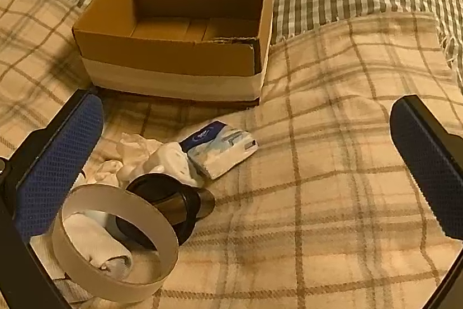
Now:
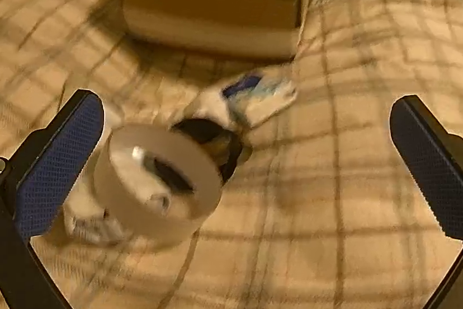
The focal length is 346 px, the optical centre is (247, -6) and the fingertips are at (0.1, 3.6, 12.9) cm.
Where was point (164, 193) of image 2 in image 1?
[124, 254]
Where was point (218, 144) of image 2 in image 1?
[177, 200]
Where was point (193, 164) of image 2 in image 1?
[151, 224]
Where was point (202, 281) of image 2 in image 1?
out of view
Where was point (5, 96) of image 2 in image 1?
out of view
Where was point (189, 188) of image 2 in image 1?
[151, 246]
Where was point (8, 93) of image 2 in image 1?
out of view
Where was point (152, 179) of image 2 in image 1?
[111, 241]
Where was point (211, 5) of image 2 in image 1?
[169, 53]
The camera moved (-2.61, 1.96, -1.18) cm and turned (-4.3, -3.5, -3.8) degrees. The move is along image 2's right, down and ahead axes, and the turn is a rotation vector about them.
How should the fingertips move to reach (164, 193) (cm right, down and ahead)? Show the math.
Match in image 1: (124, 254)
Lens distortion: too large to triangulate
Depth by eye ≈ 19.6 cm
Right of the camera ≈ -5.5 cm
Down from the camera ≈ 13.1 cm
From the fingertips = (right, down, depth) - fingertips = (-5.5, 13.1, 19.6) - (0.1, 3.6, 12.9) = (-5.6, 9.5, 6.7) cm
Would closing now pinch that exact spot? no
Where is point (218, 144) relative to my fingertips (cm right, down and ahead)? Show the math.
Match in image 1: (177, 200)
Lens distortion: too large to triangulate
Depth by eye ≈ 23.7 cm
Right of the camera ≈ -2.1 cm
Down from the camera ≈ 11.0 cm
From the fingertips = (right, down, depth) - fingertips = (-2.1, 11.0, 23.7) - (0.1, 3.6, 12.9) = (-2.2, 7.4, 10.8) cm
Would closing now pinch that exact spot? no
